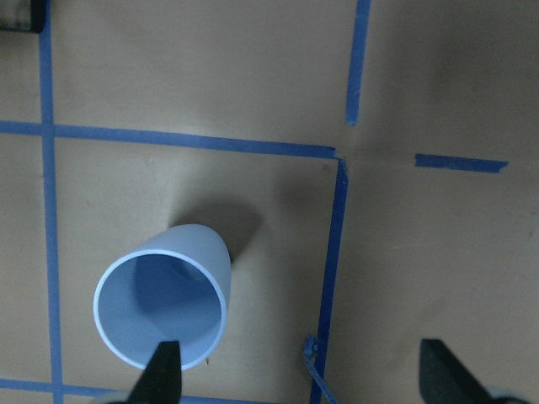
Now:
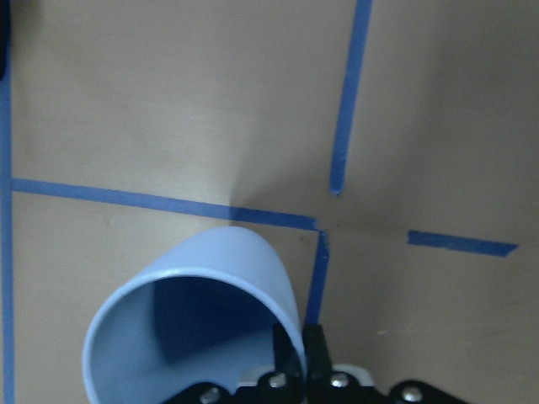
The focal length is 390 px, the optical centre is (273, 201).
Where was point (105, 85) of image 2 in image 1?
[141, 33]
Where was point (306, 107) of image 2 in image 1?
[325, 46]
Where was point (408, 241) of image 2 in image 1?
[416, 164]
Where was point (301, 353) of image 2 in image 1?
on the gripper
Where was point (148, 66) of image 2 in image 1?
[180, 14]
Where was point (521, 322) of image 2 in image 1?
[514, 230]
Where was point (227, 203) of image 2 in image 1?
[256, 138]
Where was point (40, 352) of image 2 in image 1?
[84, 289]
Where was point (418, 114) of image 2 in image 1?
[422, 48]
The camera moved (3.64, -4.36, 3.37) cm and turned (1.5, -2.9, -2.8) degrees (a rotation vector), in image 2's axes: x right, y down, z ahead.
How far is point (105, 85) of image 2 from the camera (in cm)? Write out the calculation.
Match in image 1: (141, 33)
Lens distortion: small
Corrected for the turn = (141, 33) rotated by (-1.5, 2.9, 2.8) degrees = (172, 42)
Parallax in x = 172 − 105 = 67 px
Pixels from centre = 172 − 273 = -101 px
Depth = (focal length × move right − pixels from centre × move ahead) ÷ parallax = (390 × 3.64 − (-101) × 3.37) ÷ 67 = (1419.6 − (-340.37)) ÷ 67 = 1759.97 ÷ 67 = 26.3 cm
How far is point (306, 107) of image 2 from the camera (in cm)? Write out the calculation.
Match in image 1: (325, 46)
Lens distortion: small
Corrected for the turn = (325, 46) rotated by (-1.5, 2.9, 2.8) degrees = (352, 60)
Parallax in y = 60 − 107 = -47 px
Pixels from centre = 60 − 201 = -141 px
Depth = (focal length × move down − pixels from centre × move ahead) ÷ parallax = (390 × (-4.36) − (-141) × 3.37) ÷ (-47) = (-1700.4 − (-475.17)) ÷ (-47) = -1225.23 ÷ (-47) = 26.1 cm
